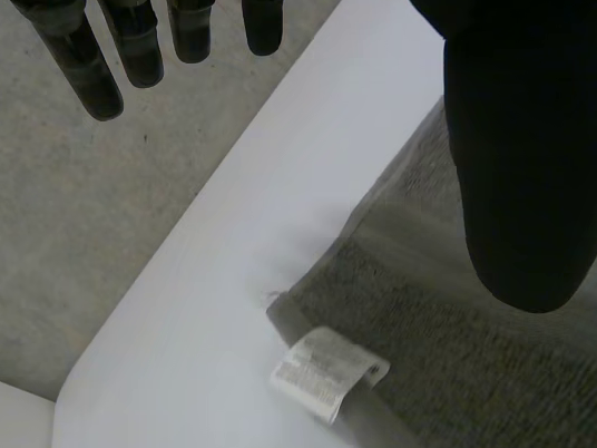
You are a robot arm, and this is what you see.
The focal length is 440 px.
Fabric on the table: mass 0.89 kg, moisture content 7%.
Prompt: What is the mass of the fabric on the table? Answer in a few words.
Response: 0.89 kg

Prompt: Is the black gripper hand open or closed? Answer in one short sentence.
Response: The gripper is open.

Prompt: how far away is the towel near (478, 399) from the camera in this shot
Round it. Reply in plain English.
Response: The depth is 16 cm.

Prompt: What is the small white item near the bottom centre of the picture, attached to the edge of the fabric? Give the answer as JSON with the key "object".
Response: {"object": "label"}

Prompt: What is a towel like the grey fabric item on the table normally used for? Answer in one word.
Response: Drying

